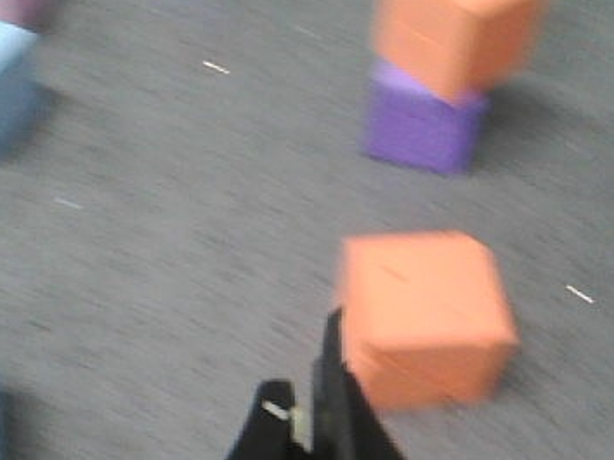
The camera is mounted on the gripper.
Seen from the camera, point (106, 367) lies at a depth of 42 centimetres.
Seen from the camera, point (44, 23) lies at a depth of 59 centimetres.
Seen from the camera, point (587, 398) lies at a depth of 42 centimetres.
